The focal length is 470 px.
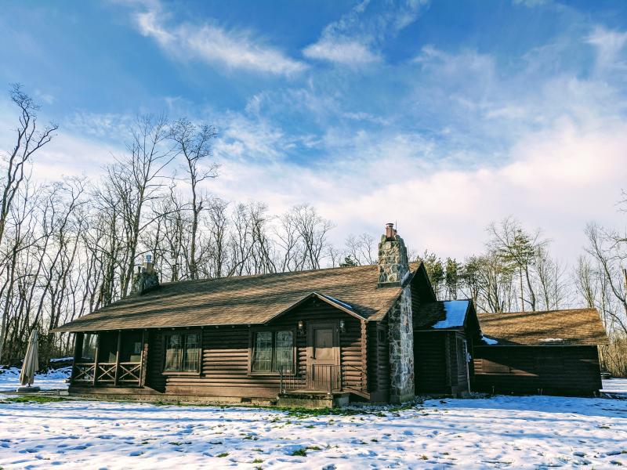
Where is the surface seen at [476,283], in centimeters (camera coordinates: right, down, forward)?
(1471, 436, 4259)

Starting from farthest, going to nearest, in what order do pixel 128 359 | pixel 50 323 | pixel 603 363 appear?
pixel 50 323 > pixel 603 363 > pixel 128 359

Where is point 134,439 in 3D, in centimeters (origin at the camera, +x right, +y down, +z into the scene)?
(-336, 383, 884)

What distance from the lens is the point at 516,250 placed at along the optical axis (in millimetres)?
40062

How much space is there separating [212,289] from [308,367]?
824 cm

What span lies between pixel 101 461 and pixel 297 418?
5649 mm

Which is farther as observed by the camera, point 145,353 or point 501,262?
point 501,262

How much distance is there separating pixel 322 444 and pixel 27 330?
3764 centimetres

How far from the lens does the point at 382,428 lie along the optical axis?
404 inches

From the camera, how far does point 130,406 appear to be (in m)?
14.9

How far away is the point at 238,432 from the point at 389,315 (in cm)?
828

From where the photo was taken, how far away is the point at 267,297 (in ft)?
63.1

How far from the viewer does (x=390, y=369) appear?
53.2 ft

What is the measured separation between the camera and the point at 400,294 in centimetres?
1669

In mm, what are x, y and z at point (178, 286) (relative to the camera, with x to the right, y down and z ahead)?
(-7117, 2702, 24781)

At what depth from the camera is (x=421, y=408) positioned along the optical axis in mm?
14391

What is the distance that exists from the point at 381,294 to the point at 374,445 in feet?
28.3

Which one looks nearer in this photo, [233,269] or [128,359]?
[128,359]

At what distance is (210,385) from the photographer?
1744 cm

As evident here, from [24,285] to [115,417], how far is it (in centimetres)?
3321

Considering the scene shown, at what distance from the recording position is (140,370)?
18656mm

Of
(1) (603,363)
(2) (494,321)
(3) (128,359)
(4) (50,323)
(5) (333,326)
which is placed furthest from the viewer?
(4) (50,323)

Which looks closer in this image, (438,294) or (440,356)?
(440,356)
